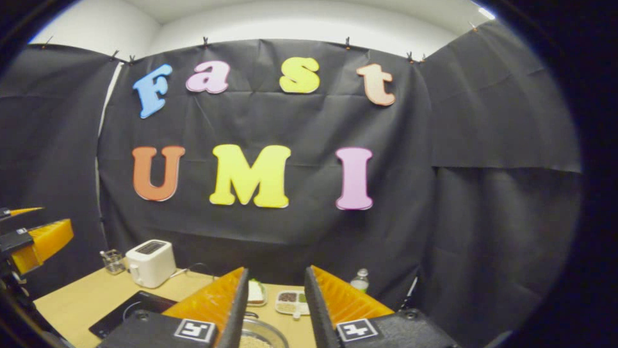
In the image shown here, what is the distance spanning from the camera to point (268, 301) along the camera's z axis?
0.619 meters

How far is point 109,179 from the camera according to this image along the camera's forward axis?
2.211ft

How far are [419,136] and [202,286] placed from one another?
1.273m

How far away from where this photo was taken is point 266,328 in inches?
18.10

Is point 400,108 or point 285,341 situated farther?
point 400,108

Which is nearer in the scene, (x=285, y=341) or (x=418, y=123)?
(x=285, y=341)

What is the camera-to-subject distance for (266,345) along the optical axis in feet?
1.248

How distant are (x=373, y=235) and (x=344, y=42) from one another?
4.031 ft

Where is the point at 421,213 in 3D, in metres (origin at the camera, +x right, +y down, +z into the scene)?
(0.573, 0.205, 0.918)

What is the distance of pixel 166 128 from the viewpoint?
31.58 inches

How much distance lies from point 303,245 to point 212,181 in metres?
0.541

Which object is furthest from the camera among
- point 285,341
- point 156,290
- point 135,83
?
point 135,83

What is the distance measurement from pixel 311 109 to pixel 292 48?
0.462 m

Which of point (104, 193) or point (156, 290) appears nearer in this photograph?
point (156, 290)

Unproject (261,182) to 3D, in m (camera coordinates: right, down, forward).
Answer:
(-0.213, 0.045, 0.914)

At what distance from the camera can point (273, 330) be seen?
45.4 cm

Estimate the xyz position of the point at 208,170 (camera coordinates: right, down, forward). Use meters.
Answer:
(-0.466, -0.027, 0.884)

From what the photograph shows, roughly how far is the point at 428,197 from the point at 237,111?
106.7 cm

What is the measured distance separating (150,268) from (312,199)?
753 millimetres

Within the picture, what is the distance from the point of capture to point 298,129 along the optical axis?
0.953 m

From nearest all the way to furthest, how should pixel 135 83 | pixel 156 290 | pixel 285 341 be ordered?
pixel 285 341, pixel 156 290, pixel 135 83

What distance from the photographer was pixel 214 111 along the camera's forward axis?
0.916 meters

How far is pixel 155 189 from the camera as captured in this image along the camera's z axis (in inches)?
30.97
